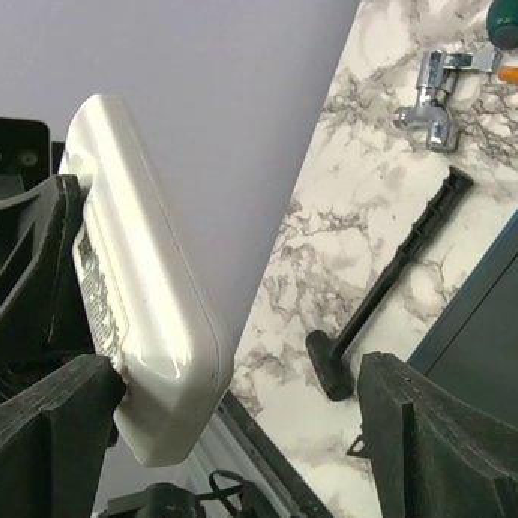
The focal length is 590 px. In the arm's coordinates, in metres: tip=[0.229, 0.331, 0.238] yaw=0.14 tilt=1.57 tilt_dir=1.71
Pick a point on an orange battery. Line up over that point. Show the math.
Orange battery: at (514, 74)
Where the gripper would land: (235, 369)
Gap right in the picture ≈ 0.016 m
Gap up in the picture ≈ 0.289 m
Picture right, in the arm's axes = (cos(yaw), sin(yaw)) = (cos(0.14), sin(0.14)) = (0.990, 0.140)
Picture up, in the arm's axes = (-sin(yaw), cos(yaw)) = (-0.140, 0.990)
Move = gap right × picture right + gap up × picture up = 0.016 × (0.990, 0.140) + 0.289 × (-0.140, 0.990) = (-0.025, 0.288) m
New position = tip + move = (0.229, 0.331) + (-0.025, 0.288) = (0.204, 0.619) m
Length of the move = √((-0.025)² + 0.288²) = 0.289 m
Already lined up (within 0.02 m)? 0.289 ≥ 0.02, so no
